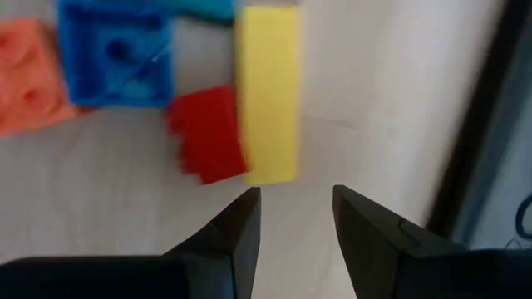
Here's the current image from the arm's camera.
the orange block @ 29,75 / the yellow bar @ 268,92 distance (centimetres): 8
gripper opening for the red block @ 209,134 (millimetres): 20
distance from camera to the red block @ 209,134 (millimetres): 93
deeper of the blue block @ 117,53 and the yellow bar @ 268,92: yellow bar
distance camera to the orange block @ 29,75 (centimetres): 8
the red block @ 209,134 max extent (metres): 0.03
